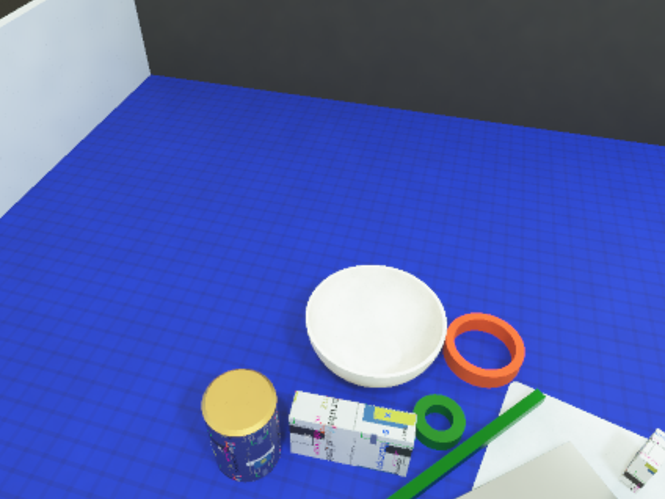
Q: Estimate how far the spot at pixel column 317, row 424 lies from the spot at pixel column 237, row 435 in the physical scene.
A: 8.6cm
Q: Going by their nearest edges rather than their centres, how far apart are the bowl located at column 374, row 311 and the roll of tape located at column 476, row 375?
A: 2.3cm
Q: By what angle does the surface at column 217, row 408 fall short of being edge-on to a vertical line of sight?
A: 90 degrees
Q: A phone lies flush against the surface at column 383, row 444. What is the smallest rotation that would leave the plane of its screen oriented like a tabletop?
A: 89 degrees
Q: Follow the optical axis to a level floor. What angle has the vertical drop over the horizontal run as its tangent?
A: 45 degrees
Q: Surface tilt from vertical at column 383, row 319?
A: 45 degrees
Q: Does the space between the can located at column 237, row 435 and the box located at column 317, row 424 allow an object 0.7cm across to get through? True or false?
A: True
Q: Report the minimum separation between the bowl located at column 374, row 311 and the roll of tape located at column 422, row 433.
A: 2.5cm
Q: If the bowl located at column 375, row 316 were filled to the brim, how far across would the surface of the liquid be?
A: 15.9cm
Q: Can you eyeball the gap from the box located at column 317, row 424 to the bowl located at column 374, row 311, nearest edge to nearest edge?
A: 3.4cm
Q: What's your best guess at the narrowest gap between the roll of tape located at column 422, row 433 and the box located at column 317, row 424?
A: 1.7cm
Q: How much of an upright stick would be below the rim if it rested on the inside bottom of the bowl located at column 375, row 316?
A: 7.4cm
